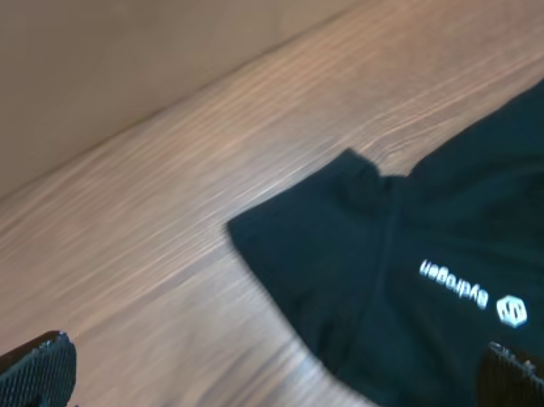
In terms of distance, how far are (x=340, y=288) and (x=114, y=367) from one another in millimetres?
208

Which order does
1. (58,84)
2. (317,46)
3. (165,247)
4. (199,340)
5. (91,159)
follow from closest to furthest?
(58,84) < (199,340) < (165,247) < (91,159) < (317,46)

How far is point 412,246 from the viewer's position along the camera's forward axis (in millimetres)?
389

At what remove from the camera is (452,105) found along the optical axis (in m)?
0.436

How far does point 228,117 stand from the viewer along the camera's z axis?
17.33 inches

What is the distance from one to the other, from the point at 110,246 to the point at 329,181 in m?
0.216

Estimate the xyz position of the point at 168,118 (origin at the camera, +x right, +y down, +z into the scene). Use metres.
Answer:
(-0.107, -0.088, 0.442)

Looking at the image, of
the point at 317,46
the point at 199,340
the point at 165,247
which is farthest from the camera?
the point at 317,46

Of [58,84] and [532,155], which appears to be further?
[532,155]

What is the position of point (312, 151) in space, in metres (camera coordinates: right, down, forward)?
(0.041, -0.052, 0.425)

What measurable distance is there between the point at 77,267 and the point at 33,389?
344 millimetres

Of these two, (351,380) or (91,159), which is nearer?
(351,380)

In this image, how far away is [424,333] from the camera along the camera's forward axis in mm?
362

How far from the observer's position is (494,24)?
465mm

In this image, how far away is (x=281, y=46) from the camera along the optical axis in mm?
464

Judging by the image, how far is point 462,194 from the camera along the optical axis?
40.2 cm

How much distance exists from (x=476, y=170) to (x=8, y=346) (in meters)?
0.461

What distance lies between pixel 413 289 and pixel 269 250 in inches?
5.24

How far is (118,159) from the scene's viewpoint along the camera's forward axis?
0.430 meters

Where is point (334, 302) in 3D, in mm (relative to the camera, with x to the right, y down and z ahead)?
(55, 88, 373)

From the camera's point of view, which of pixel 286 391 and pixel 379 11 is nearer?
pixel 286 391

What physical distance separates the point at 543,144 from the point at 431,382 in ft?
0.850

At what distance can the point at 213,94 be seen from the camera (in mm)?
449
